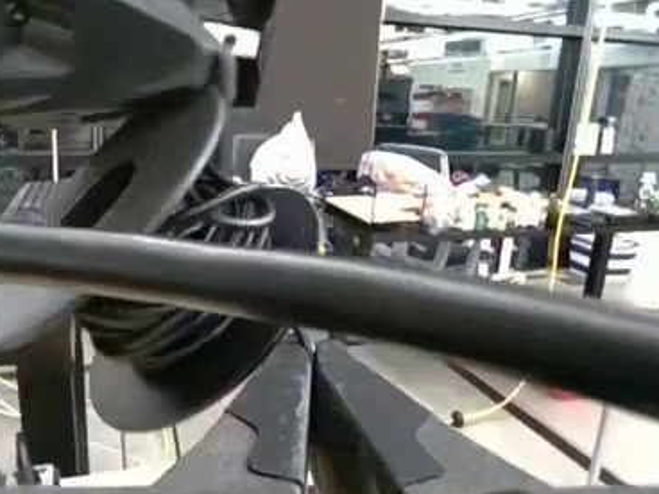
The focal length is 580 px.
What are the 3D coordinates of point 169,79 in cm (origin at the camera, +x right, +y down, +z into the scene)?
(-3.4, -3.6, 12.2)

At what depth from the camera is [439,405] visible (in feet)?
8.206

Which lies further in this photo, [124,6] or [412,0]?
[412,0]

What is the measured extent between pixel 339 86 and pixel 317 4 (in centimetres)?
44.6

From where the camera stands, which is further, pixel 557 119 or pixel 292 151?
pixel 557 119

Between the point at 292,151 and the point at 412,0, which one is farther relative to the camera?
the point at 412,0

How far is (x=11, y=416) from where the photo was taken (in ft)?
6.626

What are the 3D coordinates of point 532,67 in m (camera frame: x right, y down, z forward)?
(1.291, -1.159, 3.947)

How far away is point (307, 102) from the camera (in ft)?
10.688

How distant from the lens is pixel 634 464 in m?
2.218

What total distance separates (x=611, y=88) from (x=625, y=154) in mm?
465

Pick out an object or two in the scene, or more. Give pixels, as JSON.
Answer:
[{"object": "spool", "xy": [196, 324]}]

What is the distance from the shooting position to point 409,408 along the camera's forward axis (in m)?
0.076

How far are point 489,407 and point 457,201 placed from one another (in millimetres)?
910

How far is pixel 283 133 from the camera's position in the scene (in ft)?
10.150

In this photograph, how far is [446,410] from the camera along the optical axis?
247.2 cm

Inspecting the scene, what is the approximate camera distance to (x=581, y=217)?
2.484 meters

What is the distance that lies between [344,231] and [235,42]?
2.088 metres
